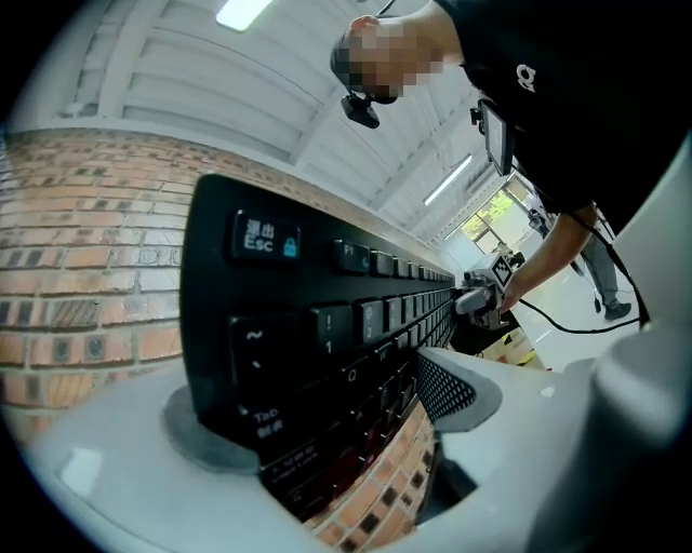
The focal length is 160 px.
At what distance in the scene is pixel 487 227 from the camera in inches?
189.60

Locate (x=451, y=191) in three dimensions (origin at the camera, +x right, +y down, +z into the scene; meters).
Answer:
(2.674, -2.084, 3.447)

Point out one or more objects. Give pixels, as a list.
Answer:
- keyboard [315, 325]

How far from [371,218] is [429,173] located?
1.99 meters

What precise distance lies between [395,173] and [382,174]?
0.29 m

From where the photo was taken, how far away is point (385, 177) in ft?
7.46

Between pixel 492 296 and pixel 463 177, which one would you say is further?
pixel 463 177

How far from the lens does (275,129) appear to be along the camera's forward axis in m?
1.06

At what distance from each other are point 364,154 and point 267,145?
3.808 feet

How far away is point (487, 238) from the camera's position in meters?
4.82

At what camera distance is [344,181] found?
1972mm

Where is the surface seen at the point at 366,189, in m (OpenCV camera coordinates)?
(0.312, -1.277, 2.292)

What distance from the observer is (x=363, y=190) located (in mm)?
2292

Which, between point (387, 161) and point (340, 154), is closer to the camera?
point (340, 154)

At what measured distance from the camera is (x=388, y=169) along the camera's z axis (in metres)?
2.15

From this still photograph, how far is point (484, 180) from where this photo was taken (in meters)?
3.45

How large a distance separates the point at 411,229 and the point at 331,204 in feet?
11.46

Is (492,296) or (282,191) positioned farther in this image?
(282,191)
